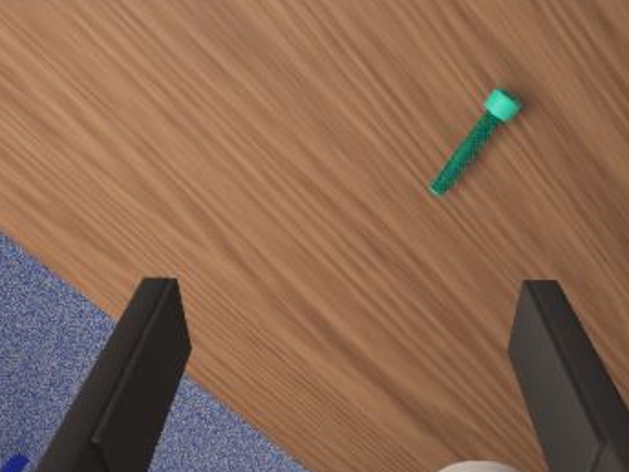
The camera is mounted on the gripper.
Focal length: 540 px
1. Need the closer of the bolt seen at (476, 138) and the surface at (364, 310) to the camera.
The bolt seen at (476, 138) is in front.
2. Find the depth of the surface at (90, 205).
Around 14.2 inches.
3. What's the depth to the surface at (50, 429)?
Roughly 79.1 inches from the viewpoint.
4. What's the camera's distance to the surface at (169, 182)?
Roughly 13.3 inches from the viewpoint.
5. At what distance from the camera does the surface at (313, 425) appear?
Roughly 16.9 inches.
